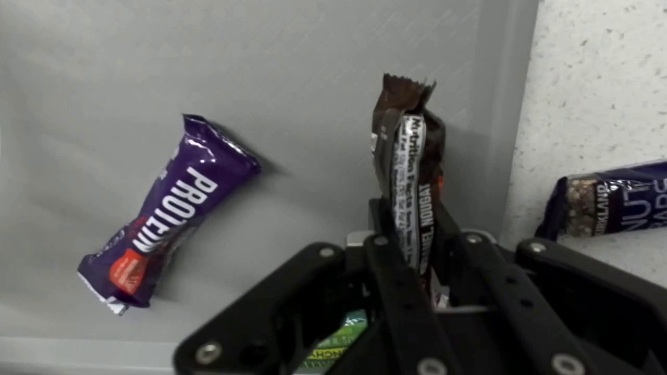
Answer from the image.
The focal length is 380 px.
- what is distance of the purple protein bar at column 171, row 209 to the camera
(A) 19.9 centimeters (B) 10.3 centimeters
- A
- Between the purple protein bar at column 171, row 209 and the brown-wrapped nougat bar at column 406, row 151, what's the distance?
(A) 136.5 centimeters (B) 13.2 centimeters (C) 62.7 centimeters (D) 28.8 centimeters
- B
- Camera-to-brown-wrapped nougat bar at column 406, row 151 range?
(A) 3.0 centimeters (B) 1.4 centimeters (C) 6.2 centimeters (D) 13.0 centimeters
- D
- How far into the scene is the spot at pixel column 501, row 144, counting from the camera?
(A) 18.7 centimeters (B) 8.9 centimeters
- A
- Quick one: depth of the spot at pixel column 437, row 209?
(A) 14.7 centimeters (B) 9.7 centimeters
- A
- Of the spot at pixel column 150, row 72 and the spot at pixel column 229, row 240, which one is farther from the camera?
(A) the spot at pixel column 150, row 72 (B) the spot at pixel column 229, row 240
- B
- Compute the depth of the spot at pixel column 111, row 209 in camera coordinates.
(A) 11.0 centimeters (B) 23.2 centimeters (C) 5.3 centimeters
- B
